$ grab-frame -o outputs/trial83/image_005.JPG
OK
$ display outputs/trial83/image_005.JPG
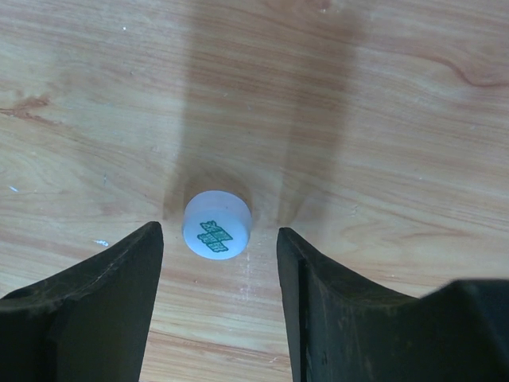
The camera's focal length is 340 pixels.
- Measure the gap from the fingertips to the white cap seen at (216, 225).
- 0.4 inches
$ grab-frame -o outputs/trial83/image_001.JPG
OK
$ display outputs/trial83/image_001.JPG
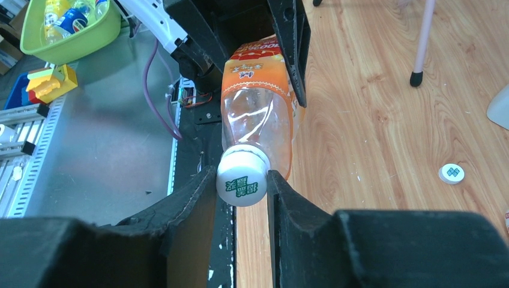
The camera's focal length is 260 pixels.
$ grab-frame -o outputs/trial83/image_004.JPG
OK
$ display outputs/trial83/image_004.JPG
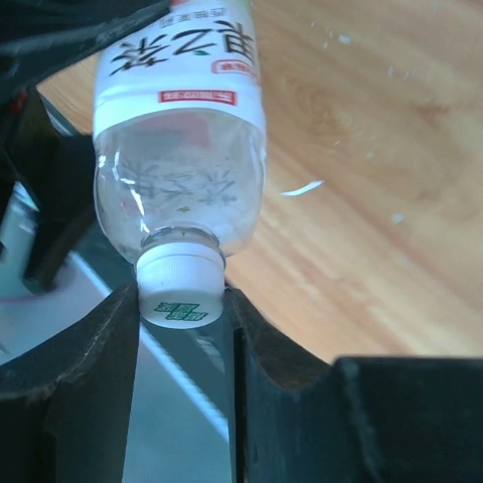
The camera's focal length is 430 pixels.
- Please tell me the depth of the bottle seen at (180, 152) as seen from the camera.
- 6.1 inches
